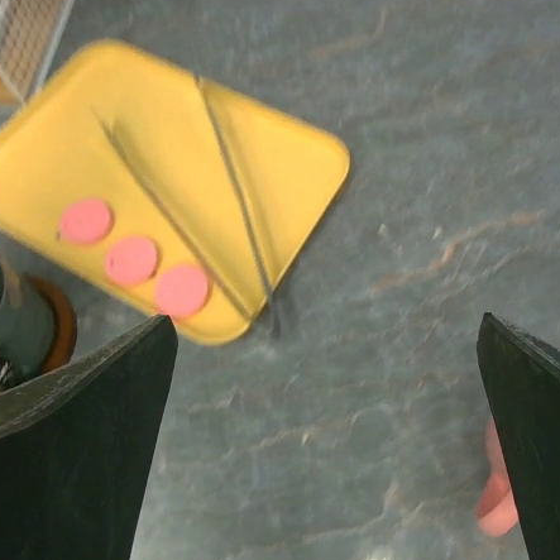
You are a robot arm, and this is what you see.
Q: Would the brown saucer at pixel (x=61, y=314) be close enough for the gripper fingertips to reach if they can move at most 21 centimeters in a straight line? (Y/N)
A: N
Q: In screen terms, is the yellow tray at pixel (x=46, y=163) up or down from the brown saucer at pixel (x=61, y=314)?
A: up
Q: In image terms, is the needed movement of the yellow tray at pixel (x=46, y=163) to the left or to the right to align it with the gripper?
A: right
Q: Would the fingertips overshoot the yellow tray at pixel (x=46, y=163) if the gripper advanced 50 centimeters? (Y/N)
A: Y
